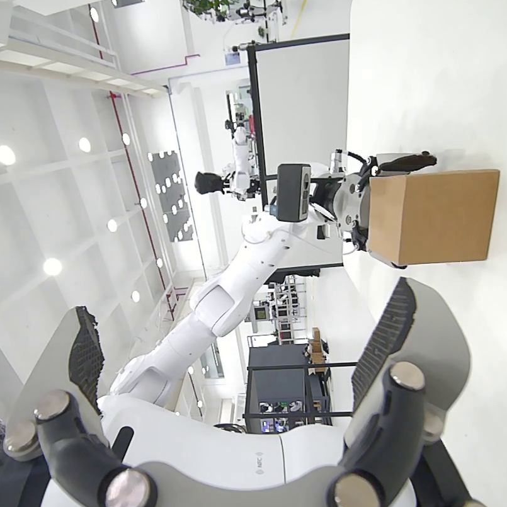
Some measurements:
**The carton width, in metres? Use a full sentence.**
From the image, the width of the carton is estimated at 0.113 m.

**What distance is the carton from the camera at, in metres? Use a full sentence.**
From the look of it, the carton is 0.265 m from the camera.

